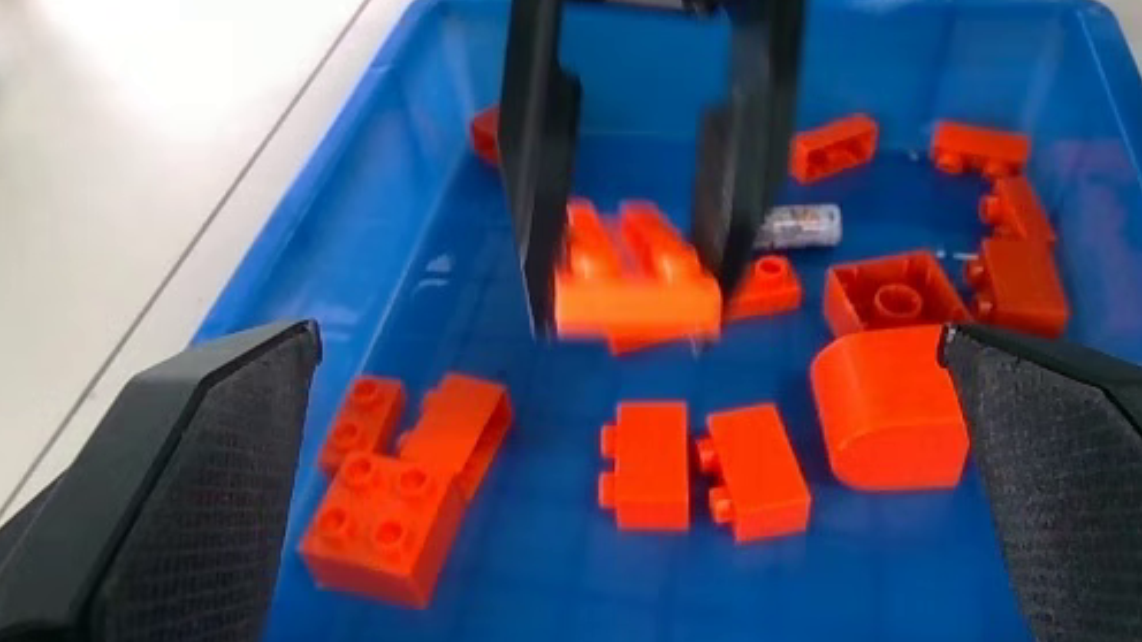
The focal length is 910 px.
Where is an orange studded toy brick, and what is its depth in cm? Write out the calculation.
Location: (760, 495)
Edges: (737, 410), (769, 537)
Size in the image = √((769 - 737)² + (537 - 410)²) = 131 px
True size ≈ 3.2 cm
Distance from the camera = focal length · true size / size in the image = 910 · 3.2 / 131 = 22.2 cm
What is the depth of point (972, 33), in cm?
29.3
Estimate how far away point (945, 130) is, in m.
0.305
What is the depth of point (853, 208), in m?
0.299
